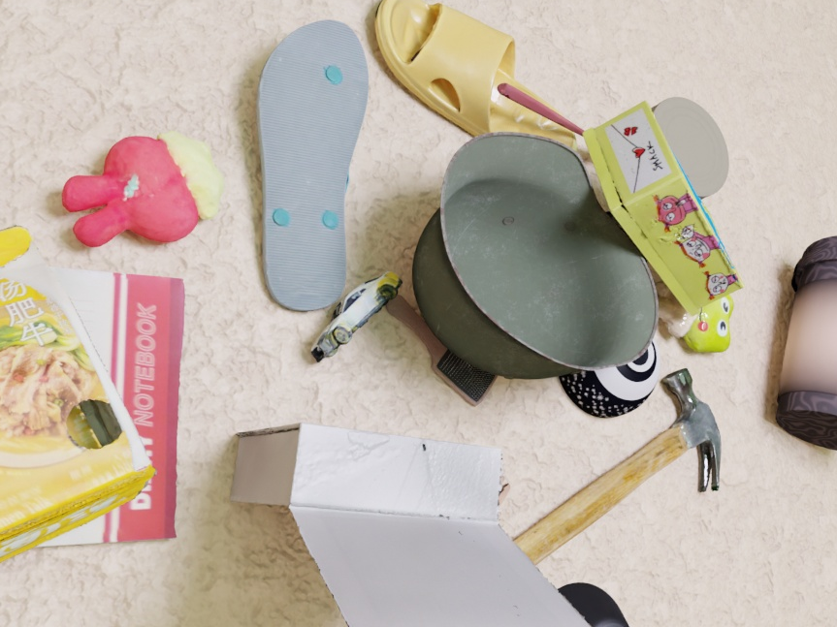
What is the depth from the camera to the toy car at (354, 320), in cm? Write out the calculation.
Opposite edges: (310, 353), (394, 273)
Actual span parallel to the image plane ≈ 10.4 cm
Span in the image = √((394 − 310)² + (353 − 273)²) = 116 px
Focal length ≈ 890 px
Distance from the camera = focal length × actual span / span in the image = 890 × 10.4 / 116 = 79.8 cm
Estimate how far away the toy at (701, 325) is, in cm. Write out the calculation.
Opposite edges: (658, 314), (732, 314)
Actual span parallel to the image plane ≈ 8.6 cm
Span in the image = 732 − 658 = 74 px
Distance from the camera = focal length × actual span / span in the image = 890 × 8.6 / 74 = 103.4 cm
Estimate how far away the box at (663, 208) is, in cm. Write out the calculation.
Opposite edges: (610, 121), (708, 304)
Actual span parallel to the image plane ≈ 21.9 cm
Span in the image = √((708 − 610)² + (304 − 121)²) = 208 px
Distance from the camera = focal length × actual span / span in the image = 890 × 21.9 / 208 = 93.7 cm
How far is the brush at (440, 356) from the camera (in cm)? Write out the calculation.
Opposite edges: (385, 307), (486, 394)
Actual span parallel to the image plane ≈ 12.8 cm
Span in the image = √((486 − 385)² + (394 − 307)²) = 133 px
Distance from the camera = focal length × actual span / span in the image = 890 × 12.8 / 133 = 85.7 cm
